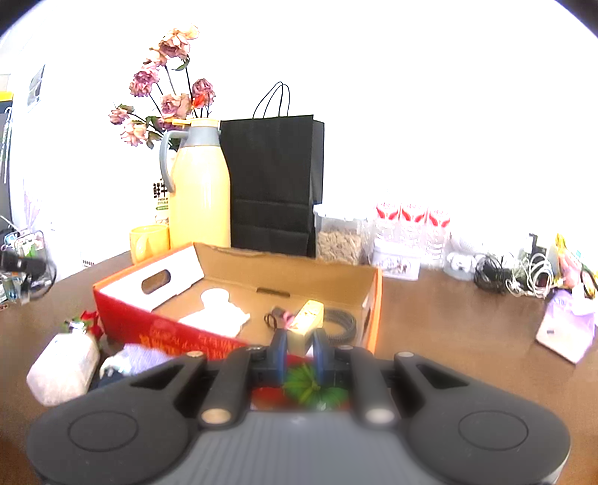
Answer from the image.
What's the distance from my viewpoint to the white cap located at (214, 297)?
Estimated at 395 mm.
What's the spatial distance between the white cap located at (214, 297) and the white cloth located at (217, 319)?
The distance is about 56 mm.
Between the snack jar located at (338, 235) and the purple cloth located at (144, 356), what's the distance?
The distance is about 453 mm.
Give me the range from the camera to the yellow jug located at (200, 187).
Close to 509 mm.
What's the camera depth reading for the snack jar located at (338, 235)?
Around 568 mm.
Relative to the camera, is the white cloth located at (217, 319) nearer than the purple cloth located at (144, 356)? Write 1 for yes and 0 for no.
0
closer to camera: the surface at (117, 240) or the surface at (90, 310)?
the surface at (90, 310)
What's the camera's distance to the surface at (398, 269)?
Estimated at 549 mm.
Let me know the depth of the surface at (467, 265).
575 mm from the camera.
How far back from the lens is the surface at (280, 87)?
614 mm or so.
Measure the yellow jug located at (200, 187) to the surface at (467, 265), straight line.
615 mm or so.
